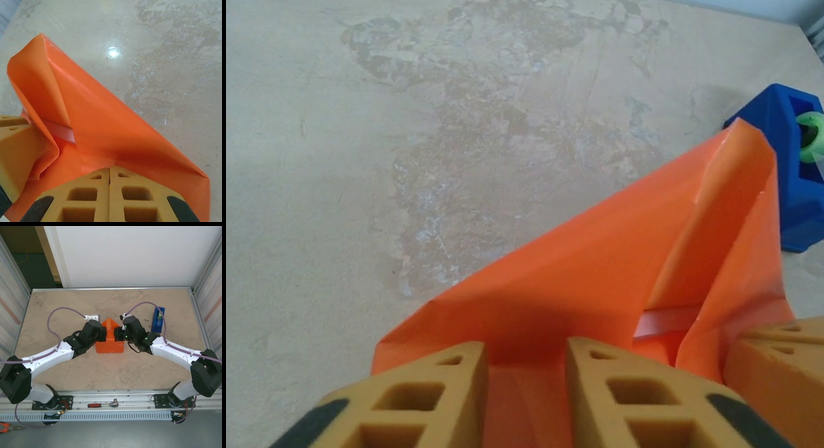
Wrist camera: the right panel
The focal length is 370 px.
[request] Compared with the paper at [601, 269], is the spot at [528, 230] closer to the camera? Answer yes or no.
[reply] No.
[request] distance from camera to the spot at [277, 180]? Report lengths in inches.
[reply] 10 in.
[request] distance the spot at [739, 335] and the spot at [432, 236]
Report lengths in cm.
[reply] 20 cm.
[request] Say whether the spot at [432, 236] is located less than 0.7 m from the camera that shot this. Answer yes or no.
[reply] Yes.
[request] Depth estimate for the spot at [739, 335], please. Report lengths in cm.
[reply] 11 cm.
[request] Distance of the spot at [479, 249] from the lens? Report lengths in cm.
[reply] 27 cm.
